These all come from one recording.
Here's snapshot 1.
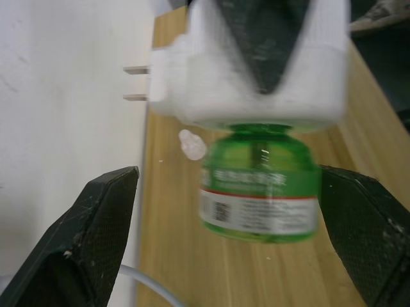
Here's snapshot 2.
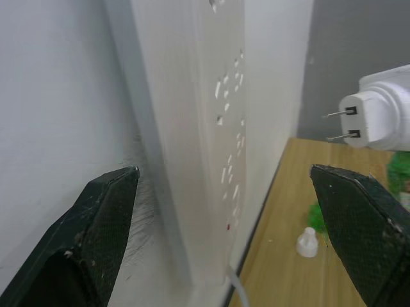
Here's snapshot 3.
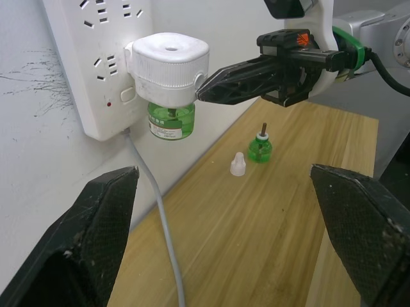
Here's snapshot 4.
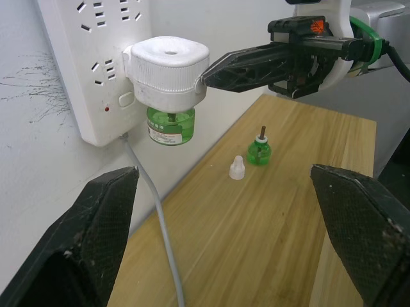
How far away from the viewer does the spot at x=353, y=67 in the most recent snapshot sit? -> Around 20.8 centimetres
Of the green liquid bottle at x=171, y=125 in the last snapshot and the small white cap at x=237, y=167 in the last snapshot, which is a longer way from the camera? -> The small white cap
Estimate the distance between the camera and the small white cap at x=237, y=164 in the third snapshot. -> Around 42.7 centimetres
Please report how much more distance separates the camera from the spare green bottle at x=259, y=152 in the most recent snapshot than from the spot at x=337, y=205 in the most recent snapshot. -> Around 36.5 centimetres
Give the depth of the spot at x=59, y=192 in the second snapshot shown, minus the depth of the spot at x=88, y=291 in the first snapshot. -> 2.0 centimetres
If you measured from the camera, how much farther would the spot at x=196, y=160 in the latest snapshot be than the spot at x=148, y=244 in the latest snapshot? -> Around 11.9 centimetres
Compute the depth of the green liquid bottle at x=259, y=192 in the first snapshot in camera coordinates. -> Around 7.6 centimetres
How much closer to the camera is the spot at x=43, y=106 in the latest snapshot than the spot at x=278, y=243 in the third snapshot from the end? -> 14.8 centimetres
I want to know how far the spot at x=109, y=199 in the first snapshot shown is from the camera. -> Around 7.2 centimetres
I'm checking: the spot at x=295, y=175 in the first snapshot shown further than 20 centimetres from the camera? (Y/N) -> N
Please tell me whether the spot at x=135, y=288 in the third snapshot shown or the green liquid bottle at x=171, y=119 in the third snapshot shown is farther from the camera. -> The spot at x=135, y=288 in the third snapshot shown
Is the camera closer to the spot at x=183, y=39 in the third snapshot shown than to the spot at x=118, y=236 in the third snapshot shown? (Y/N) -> N
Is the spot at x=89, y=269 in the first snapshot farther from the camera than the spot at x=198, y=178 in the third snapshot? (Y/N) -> N
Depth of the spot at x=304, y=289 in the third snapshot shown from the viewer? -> Around 29.5 centimetres
